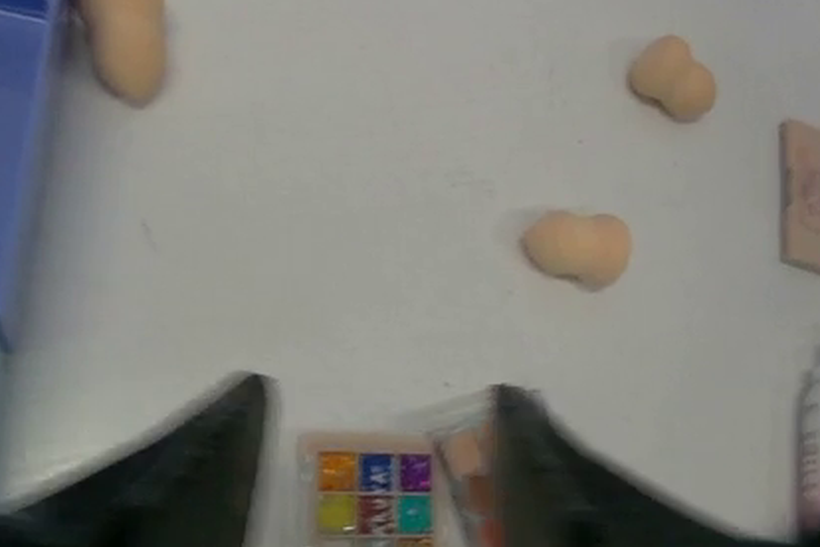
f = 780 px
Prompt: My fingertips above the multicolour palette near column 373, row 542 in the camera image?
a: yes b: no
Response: a: yes

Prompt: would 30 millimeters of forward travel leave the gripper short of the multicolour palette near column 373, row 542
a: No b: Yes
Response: b: Yes

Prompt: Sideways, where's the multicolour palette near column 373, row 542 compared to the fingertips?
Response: 9 millimeters to the left

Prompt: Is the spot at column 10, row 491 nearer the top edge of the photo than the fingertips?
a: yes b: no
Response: b: no

